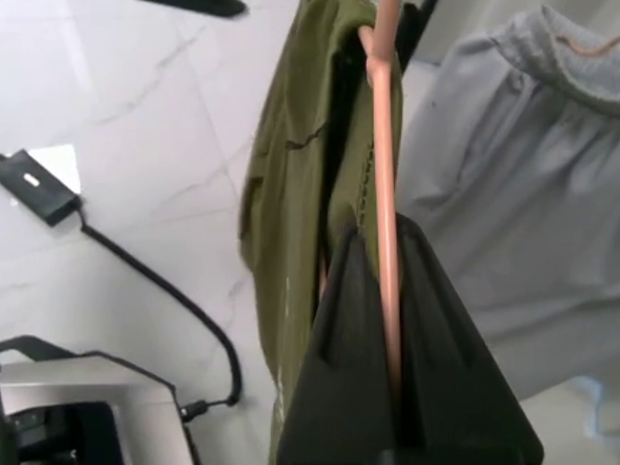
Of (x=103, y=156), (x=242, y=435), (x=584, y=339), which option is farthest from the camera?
(x=103, y=156)

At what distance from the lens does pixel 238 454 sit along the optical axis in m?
1.019

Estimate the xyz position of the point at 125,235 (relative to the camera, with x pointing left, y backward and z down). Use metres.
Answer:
(0.468, -1.207, 0.006)

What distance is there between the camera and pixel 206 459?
1002mm

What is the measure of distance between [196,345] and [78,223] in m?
0.435

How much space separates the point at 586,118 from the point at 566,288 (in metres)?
0.249

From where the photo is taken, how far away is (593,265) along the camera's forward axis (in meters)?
0.496

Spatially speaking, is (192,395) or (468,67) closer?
(468,67)

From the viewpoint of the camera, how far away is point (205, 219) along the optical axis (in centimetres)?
127.5

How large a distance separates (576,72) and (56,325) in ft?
3.655

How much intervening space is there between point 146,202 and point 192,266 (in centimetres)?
22.4

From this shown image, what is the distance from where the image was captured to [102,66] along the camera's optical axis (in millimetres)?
1446

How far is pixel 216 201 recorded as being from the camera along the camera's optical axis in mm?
1309

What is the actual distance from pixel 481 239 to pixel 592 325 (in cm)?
20.2

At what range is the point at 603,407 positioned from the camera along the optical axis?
1162mm

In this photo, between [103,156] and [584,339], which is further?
[103,156]

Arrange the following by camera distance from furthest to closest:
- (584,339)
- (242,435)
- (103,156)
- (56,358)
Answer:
(103,156) > (242,435) > (56,358) > (584,339)

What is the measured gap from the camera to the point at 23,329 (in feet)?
3.453

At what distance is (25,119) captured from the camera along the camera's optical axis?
4.276 ft

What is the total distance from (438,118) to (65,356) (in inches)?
29.65

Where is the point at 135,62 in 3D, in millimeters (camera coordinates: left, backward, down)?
(544, -1481, -536)

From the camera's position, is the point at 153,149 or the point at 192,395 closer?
the point at 192,395

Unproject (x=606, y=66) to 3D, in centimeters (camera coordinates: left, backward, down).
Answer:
(-23.0, -34.1, -12.9)
